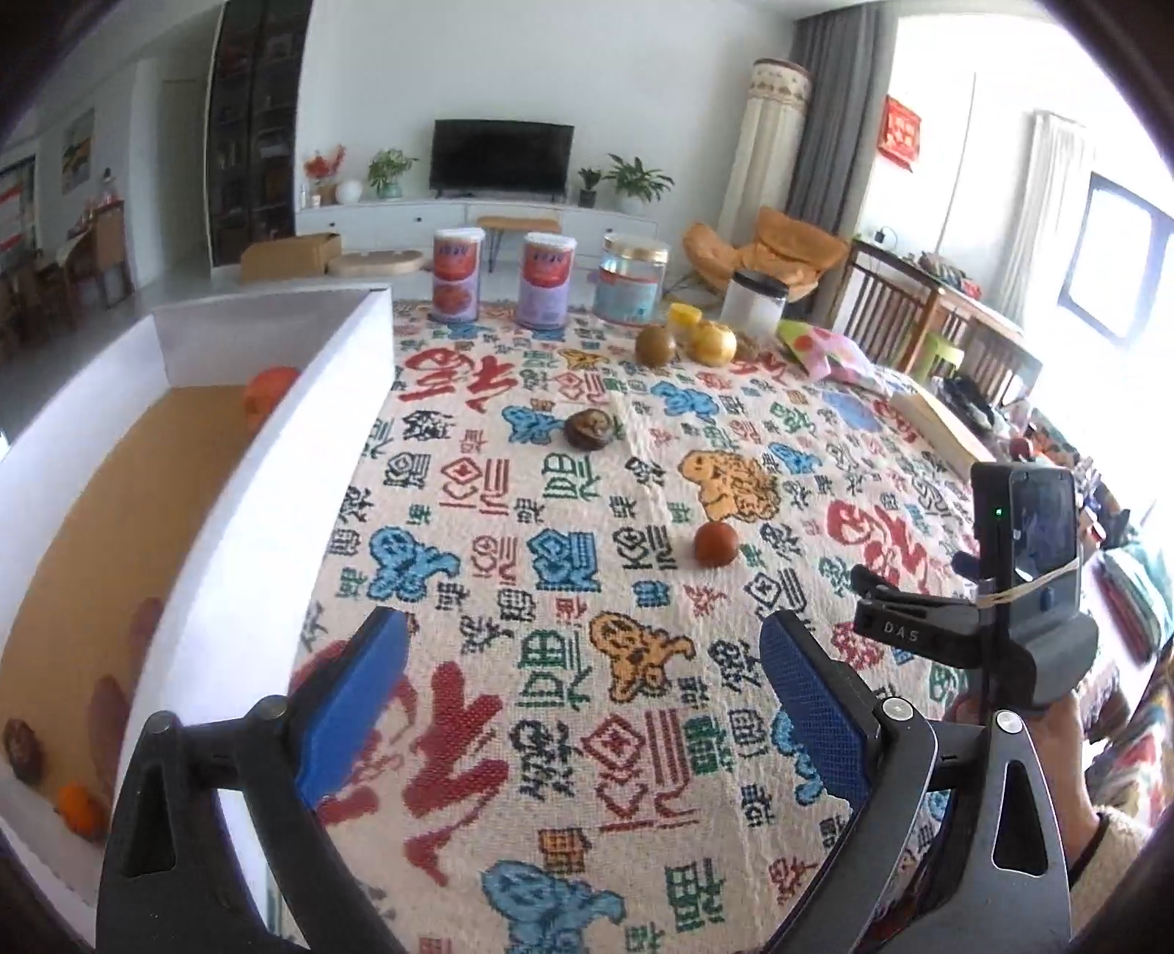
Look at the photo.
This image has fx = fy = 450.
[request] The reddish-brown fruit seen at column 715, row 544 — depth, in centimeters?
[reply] 28.8 cm
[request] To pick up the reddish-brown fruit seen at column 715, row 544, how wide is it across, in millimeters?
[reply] 31 mm
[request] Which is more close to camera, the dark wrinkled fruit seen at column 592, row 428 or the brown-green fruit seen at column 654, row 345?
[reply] the dark wrinkled fruit
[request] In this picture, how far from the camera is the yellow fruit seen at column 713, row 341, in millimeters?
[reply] 527 mm
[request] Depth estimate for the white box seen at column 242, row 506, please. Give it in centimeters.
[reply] 15.7 cm
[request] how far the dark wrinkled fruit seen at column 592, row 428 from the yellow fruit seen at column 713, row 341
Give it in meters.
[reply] 0.260 m
